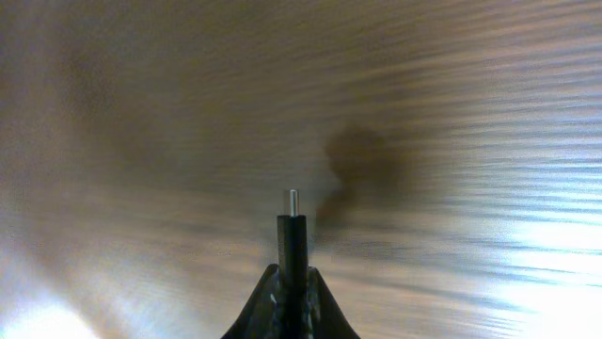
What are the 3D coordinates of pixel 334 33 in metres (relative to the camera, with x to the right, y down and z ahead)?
(0.009, -0.035, 0.079)

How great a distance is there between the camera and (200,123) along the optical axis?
4.14 inches

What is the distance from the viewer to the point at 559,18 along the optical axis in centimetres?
6.1

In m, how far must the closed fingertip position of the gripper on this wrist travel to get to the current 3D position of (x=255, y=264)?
0.029

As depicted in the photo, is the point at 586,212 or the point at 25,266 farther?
the point at 25,266

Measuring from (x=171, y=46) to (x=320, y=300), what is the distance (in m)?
0.089

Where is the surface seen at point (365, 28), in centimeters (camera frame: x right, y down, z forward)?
(1.7, -3.5, 7.5)

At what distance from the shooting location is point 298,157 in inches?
3.74

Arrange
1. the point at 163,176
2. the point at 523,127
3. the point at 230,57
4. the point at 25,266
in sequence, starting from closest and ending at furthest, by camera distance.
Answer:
the point at 523,127 → the point at 230,57 → the point at 163,176 → the point at 25,266

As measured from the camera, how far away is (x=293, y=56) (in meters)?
0.085

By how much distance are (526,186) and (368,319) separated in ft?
0.218

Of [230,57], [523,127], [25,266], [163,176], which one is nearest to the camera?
[523,127]

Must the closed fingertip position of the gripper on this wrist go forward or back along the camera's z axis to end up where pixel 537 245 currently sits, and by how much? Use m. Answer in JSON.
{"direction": "back", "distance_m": 0.018}

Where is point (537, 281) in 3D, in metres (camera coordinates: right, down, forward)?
(0.063, 0.030, 0.080)

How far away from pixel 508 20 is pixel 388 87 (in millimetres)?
28

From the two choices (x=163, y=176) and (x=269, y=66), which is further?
(x=163, y=176)

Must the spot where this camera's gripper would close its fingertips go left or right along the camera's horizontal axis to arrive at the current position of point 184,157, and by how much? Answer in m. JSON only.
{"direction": "left", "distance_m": 0.042}

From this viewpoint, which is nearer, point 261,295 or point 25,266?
point 261,295

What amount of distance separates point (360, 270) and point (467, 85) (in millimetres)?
64

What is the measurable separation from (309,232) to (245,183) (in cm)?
2.8

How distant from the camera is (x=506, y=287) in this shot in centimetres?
8.4

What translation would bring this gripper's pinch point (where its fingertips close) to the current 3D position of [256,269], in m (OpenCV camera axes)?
(-0.016, 0.005, 0.025)

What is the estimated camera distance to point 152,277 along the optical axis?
149 mm

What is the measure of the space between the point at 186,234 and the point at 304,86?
0.082 m

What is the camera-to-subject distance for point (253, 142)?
10.0cm

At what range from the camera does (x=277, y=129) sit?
0.095 m

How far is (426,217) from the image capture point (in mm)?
86
